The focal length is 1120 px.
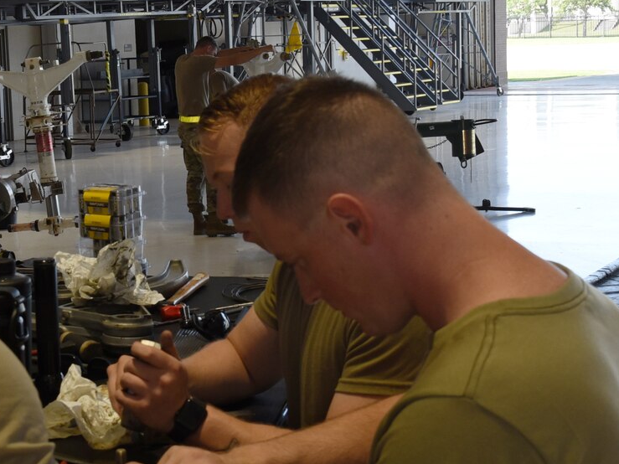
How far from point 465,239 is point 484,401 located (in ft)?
0.89

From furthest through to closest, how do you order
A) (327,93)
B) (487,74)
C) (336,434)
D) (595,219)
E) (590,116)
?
(487,74)
(590,116)
(595,219)
(336,434)
(327,93)

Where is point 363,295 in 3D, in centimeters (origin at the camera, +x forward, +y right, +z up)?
(145, 7, -8)

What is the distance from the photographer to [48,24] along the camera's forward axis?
55.4 ft

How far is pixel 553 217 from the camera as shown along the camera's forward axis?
8627 millimetres

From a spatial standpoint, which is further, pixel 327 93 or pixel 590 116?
pixel 590 116

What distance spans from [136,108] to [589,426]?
56.6 ft

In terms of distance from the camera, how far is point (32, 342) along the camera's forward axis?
2.31 meters

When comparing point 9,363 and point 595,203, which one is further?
point 595,203

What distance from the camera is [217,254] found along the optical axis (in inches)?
299

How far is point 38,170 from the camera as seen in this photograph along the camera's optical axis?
281 cm

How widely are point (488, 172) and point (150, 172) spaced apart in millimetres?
3511

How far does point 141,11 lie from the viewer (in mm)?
15683

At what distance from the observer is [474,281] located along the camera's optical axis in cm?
139

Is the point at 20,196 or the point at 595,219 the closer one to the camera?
the point at 20,196

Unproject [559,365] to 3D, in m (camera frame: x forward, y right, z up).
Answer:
(1.27, 0.26, -0.14)

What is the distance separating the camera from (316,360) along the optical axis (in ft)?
7.19

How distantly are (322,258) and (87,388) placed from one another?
81cm

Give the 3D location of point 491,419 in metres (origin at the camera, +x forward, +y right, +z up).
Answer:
(1.21, 0.18, -0.19)

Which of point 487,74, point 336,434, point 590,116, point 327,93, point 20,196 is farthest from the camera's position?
point 487,74

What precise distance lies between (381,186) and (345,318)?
76 centimetres

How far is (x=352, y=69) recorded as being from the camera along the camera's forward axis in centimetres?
2433

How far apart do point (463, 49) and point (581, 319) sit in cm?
2176
